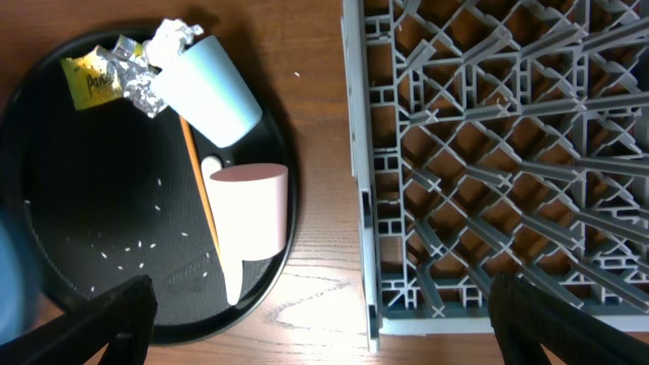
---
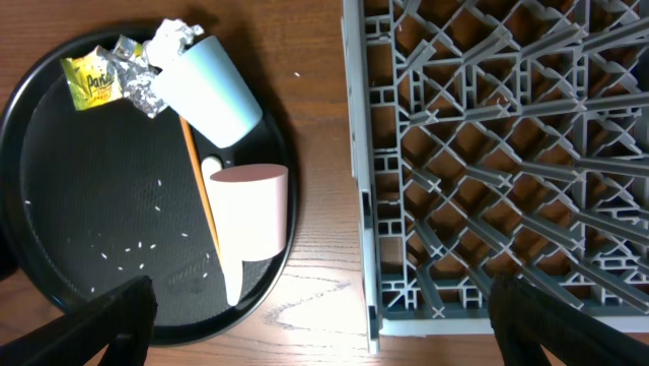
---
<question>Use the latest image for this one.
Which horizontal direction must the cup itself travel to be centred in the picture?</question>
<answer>right</answer>
